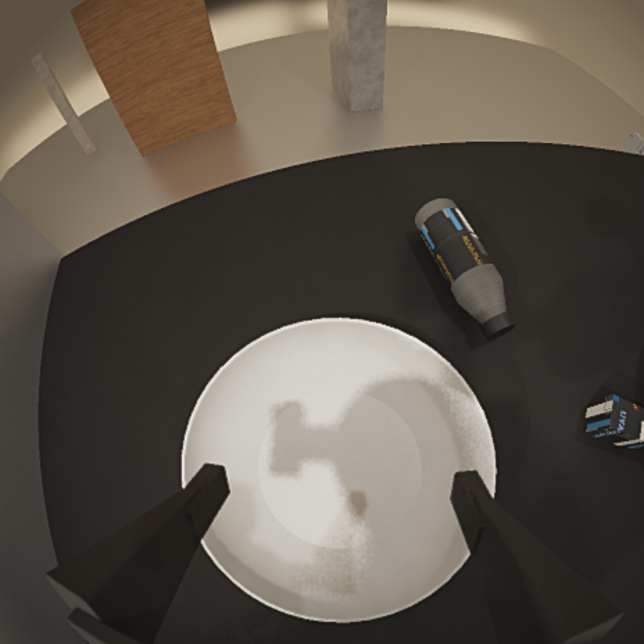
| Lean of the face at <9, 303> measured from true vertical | 0 deg |
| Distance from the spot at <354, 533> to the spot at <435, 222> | 29 centimetres |
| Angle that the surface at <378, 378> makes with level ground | 38 deg |
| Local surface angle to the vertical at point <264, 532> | 53 deg |
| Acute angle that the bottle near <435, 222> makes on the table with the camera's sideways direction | 74 deg |
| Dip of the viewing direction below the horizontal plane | 65 deg |
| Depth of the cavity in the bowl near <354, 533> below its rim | 6 centimetres |
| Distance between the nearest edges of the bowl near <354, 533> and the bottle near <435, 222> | 6 centimetres |
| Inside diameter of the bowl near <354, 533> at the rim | 21 centimetres |
